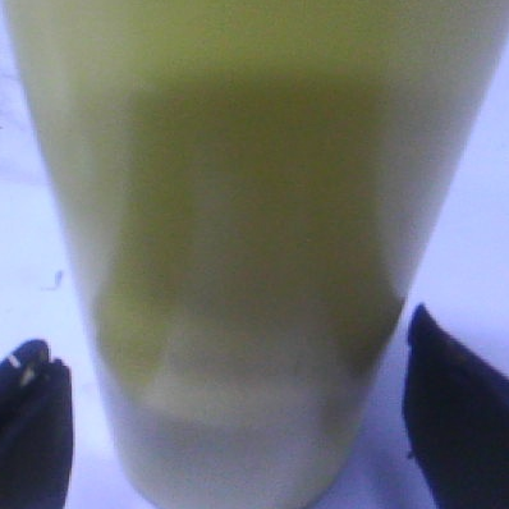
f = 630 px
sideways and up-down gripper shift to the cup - Right 1 mm; up 59 mm
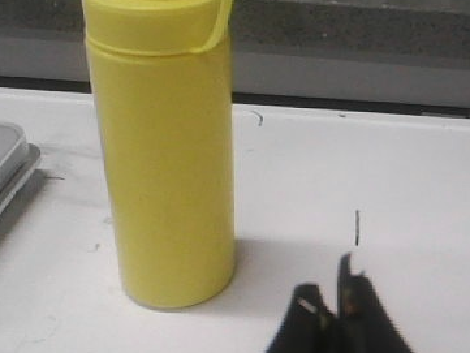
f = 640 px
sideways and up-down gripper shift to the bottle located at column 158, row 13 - Left 70 mm; up 34 mm
